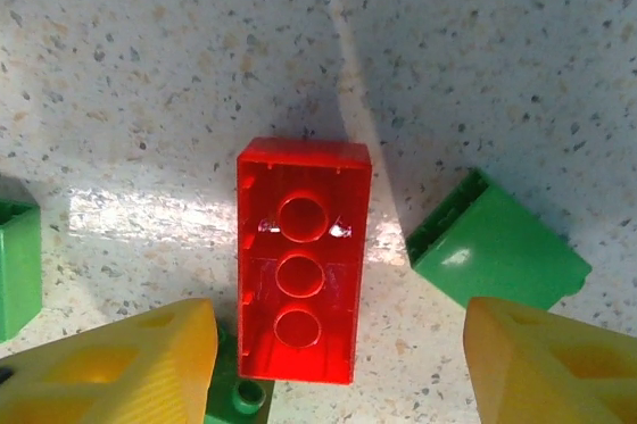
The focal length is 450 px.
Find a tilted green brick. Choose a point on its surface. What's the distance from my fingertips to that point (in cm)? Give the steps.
Where the fingertips would meet: at (339, 321), depth ≈ 9.3 cm
Tilted green brick: at (498, 248), depth ≈ 11.8 cm
Forward = object depth - fingertip depth = 11.8 - 9.3 = 2.5 cm
Right of the fingertips ≈ 4.3 cm
Down from the fingertips ≈ -1.0 cm
Straight-line distance = √(forward² + right² + down²) = √(2.5² + 4.3² + (-1.0)²) = 5.1 cm
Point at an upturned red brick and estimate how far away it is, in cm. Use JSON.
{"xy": [303, 259], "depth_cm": 11.4}
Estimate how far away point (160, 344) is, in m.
0.070
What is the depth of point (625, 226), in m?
0.131
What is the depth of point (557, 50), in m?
0.118
